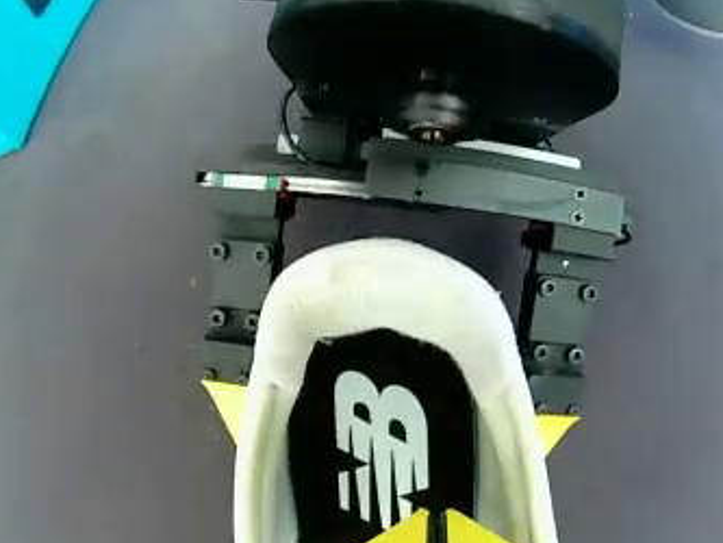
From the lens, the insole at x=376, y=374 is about 5.5in away.
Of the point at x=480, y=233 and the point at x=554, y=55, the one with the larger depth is the point at x=480, y=233.
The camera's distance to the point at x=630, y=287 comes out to 7.4in.
